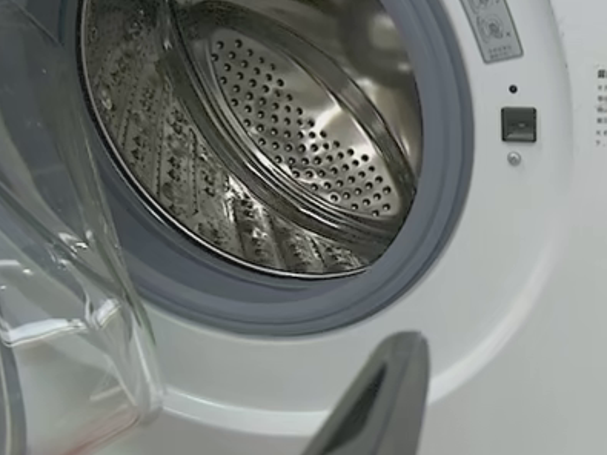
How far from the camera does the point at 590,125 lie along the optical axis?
0.437 m

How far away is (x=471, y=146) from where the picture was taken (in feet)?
1.631

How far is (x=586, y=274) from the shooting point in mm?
473

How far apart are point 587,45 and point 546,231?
0.127 meters

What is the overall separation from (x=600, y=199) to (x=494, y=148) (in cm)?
7.8

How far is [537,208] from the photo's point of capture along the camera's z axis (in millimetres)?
488

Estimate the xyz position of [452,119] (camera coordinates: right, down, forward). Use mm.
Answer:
(93, -71, 493)

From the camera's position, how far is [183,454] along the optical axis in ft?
2.239

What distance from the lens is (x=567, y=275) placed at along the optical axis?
1.573ft

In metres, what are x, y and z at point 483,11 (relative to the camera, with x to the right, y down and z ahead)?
(0.105, -0.131, 0.460)

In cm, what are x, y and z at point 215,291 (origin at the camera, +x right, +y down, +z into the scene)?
(-6.5, 5.1, 64.2)

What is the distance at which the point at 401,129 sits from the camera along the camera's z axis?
2.955ft

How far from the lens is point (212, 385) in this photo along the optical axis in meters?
0.659

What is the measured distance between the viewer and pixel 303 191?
0.993m
